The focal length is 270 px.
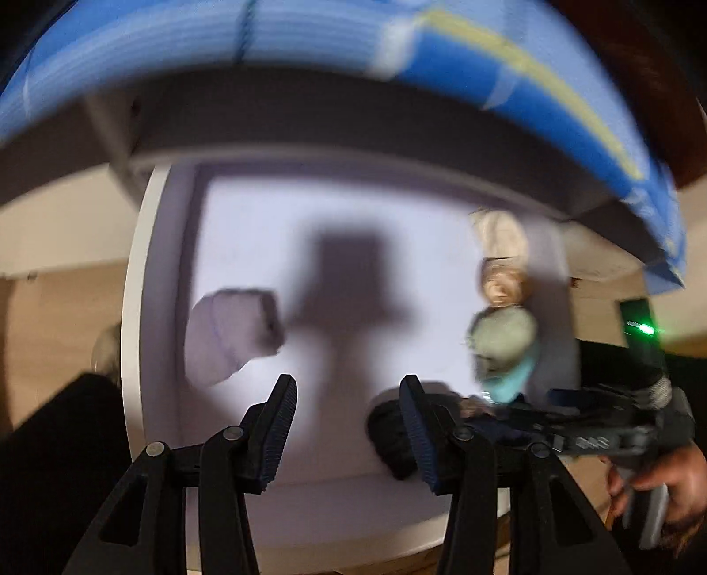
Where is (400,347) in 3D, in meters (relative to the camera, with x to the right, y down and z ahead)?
(0.052, 0.040, 0.275)

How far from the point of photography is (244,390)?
22.7 cm

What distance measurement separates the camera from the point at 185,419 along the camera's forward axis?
0.20m

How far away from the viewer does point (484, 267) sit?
31.4 cm

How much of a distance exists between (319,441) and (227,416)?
0.293ft

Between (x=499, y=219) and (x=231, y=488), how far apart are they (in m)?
0.39

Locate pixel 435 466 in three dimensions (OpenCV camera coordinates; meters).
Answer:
(0.024, 0.045, 0.066)

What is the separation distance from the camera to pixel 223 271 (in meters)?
0.25

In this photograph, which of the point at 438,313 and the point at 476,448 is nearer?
the point at 476,448

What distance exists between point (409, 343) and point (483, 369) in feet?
0.32

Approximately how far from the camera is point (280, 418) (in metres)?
0.09

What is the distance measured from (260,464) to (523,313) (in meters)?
0.30

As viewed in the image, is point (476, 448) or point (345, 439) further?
point (345, 439)

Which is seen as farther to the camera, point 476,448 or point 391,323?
point 391,323

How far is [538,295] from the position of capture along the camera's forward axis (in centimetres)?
29.3

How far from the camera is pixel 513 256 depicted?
12.14 inches

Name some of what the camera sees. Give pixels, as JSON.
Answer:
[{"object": "white drawer", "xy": [132, 309]}, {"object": "blue checked cloth", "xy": [309, 35]}, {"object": "lilac-grey sock roll", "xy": [230, 335]}]

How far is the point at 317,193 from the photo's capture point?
28.2cm
